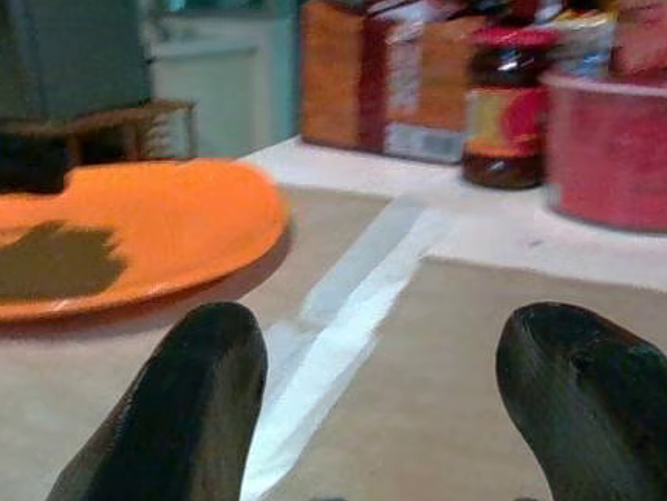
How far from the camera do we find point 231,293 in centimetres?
28.1

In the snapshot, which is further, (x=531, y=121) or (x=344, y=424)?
(x=531, y=121)

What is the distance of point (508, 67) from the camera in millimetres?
430

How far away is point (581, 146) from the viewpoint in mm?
372

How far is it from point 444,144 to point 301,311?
29.6cm

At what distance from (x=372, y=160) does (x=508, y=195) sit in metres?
0.137

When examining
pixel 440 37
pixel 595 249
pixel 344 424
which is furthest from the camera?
pixel 440 37

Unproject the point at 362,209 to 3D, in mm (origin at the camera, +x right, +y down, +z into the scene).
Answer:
(18, -26, 403)

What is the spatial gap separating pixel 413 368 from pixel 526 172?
272 mm

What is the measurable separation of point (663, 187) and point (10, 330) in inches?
13.32

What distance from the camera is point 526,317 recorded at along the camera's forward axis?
93mm

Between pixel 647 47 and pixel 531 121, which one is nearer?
pixel 647 47

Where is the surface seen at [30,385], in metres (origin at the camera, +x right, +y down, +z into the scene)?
(-0.103, 0.046, 0.210)

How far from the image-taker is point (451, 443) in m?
0.185

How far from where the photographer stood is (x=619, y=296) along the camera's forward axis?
11.22 inches

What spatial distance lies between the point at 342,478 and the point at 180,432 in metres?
0.116

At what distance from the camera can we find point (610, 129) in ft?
1.159

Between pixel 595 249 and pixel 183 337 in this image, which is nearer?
pixel 183 337

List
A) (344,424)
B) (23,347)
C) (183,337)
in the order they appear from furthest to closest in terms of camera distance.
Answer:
(23,347) > (344,424) > (183,337)

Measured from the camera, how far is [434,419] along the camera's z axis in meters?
0.195

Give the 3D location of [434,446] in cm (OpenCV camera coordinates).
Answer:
(3.0, 5.8, 18.3)

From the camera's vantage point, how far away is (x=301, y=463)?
0.578ft

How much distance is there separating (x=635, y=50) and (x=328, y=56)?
10.09 inches
